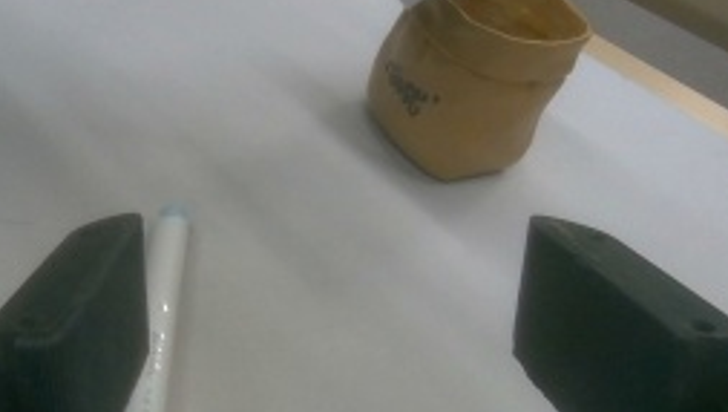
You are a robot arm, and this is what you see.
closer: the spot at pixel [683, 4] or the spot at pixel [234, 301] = The spot at pixel [234, 301]
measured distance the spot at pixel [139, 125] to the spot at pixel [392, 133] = 11.9 centimeters
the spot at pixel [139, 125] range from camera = 26.9 centimeters
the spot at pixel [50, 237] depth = 21.1 centimeters
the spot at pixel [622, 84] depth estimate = 43.7 centimeters
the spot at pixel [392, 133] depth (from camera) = 30.5 centimeters
